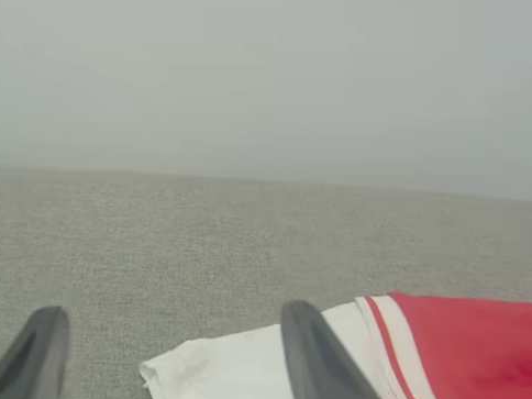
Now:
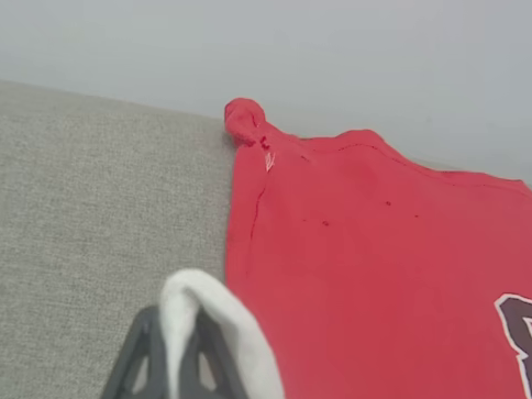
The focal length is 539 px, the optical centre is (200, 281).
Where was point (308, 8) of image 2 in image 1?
[310, 66]
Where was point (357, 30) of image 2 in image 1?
[360, 79]
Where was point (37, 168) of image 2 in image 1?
[80, 244]
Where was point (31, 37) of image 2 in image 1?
[63, 125]
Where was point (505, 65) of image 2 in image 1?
[508, 91]
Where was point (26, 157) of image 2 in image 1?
[69, 235]
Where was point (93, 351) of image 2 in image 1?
out of view
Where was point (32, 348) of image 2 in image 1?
out of view
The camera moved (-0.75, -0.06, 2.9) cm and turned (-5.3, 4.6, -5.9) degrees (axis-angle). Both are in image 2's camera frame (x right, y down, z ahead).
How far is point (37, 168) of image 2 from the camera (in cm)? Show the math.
Match in image 1: (80, 244)
Lens distortion: small
Without the rotation = (80, 244) rotated by (5.3, -4.6, 5.9) degrees = (39, 177)
Parallax in y = 177 − 168 = 9 px, too small to triangulate
Estimated depth ≈ 29.0 cm
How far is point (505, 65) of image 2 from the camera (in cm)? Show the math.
Match in image 1: (508, 91)
Lens distortion: too large to triangulate
Estimated depth ≈ 54.5 cm
